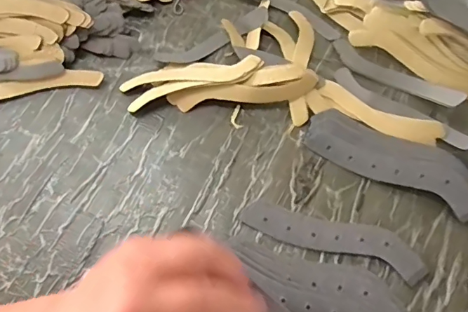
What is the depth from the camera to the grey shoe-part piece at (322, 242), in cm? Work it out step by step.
Edges: (244, 209), (427, 271)
True size parallel to the image plane ≈ 17.6 cm
Size in the image = √((427 − 244)² + (271 − 209)²) = 193 px
Focal length ≈ 450 px
Distance from the camera = focal length × true size ÷ size in the image = 450 × 17.6 ÷ 193 = 41.0 cm
